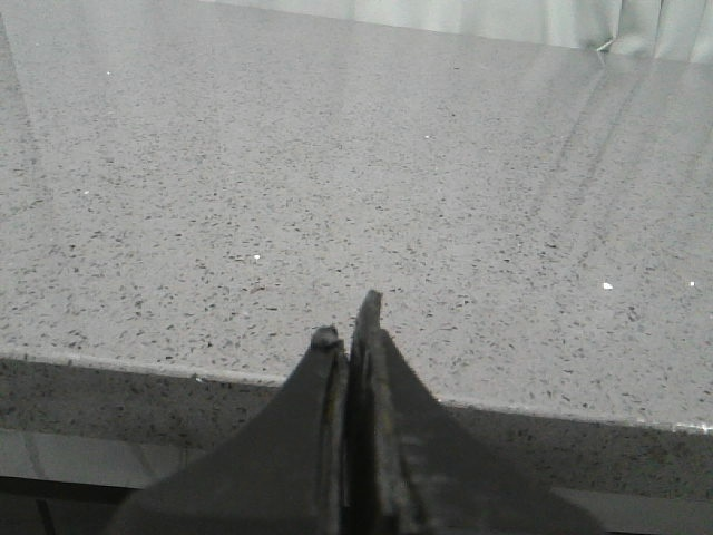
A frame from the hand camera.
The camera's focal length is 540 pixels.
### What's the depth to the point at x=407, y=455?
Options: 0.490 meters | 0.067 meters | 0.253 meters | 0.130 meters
0.067 meters

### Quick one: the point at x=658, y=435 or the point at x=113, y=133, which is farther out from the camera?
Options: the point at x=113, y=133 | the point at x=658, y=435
the point at x=113, y=133

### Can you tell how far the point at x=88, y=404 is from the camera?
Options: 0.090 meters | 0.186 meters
0.186 meters

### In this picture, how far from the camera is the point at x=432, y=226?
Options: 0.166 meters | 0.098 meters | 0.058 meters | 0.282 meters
0.282 meters

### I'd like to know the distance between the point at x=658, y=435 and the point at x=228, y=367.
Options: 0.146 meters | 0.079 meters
0.146 meters

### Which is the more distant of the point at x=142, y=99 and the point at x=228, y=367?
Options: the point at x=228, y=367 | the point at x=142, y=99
the point at x=142, y=99

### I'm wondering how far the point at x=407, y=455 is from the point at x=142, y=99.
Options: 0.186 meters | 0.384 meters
0.384 meters

